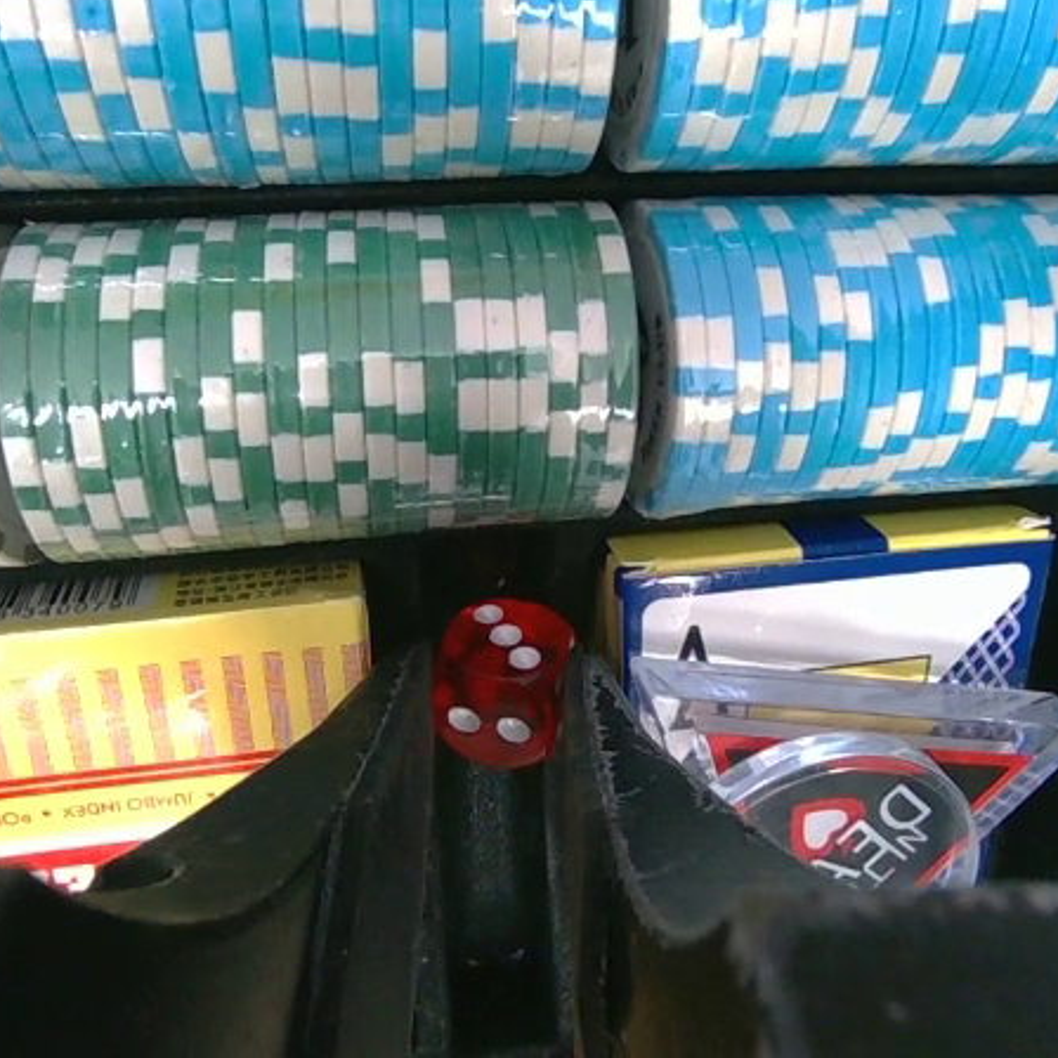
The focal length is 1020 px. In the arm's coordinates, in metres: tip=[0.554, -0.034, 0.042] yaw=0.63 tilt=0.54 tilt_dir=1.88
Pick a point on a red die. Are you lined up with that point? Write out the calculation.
Red die: pixel (501, 681)
Where the gripper would land: (497, 666)
Error right in the picture ≈ -0.001 m
Error up in the picture ≈ 0.005 m
Picture right, in the arm's axes = (cos(yaw), sin(yaw)) = (cos(0.63), sin(0.63)) = (0.808, 0.589)
Picture up, in the arm's axes = (-sin(yaw), cos(yaw)) = (-0.589, 0.808)
Move = error right × picture right + error up × picture up = -0.001 × (0.808, 0.589) + 0.005 × (-0.589, 0.808) = (-0.004, 0.003) m
Goal = tip + move = (0.554, -0.034) + (-0.004, 0.003) = (0.550, -0.031) m
Length of the move = √((-0.004)² + 0.003²) = 0.005 m
Lined up (within 0.02 m)? 0.005 < 0.02, so yes
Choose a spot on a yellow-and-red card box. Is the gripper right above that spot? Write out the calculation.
Yellow-and-red card box: pixel (90, 681)
Where the gripper would land: (497, 666)
Error right in the picture ≈ -0.054 m
Error up in the picture ≈ 0.008 m
Picture right, in the arm's axes = (cos(yaw), sin(yaw)) = (cos(0.63), sin(0.63)) = (0.808, 0.589)
Picture up, in the arm's axes = (-sin(yaw), cos(yaw)) = (-0.589, 0.808)
Move = error right × picture right + error up × picture up = -0.054 × (0.808, 0.589) + 0.008 × (-0.589, 0.808) = (-0.048, -0.025) m
Goal = tip + move = (0.554, -0.034) + (-0.048, -0.025) = (0.506, -0.059) m
Length of the move = √((-0.048)² + (-0.025)²) = 0.054 m
Lined up (within 0.02 m)? 0.054 ≥ 0.02, so no
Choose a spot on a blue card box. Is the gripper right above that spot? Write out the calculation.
Blue card box: pixel (827, 598)
Where the gripper would land: (497, 666)
Error right in the picture ≈ 0.045 m
Error up in the picture ≈ 0.012 m
Picture right, in the arm's axes = (cos(yaw), sin(yaw)) = (cos(0.63), sin(0.63)) = (0.808, 0.589)
Picture up, in the arm's axes = (-sin(yaw), cos(yaw)) = (-0.589, 0.808)
Move = error right × picture right + error up × picture up = 0.045 × (0.808, 0.589) + 0.012 × (-0.589, 0.808) = (0.029, 0.036) m
Goal = tip + move = (0.554, -0.034) + (0.029, 0.036) = (0.583, 0.002) m
Length of the move = √(0.029² + 0.036²) = 0.046 m
Lined up (within 0.02 m)? 0.046 ≥ 0.02, so no
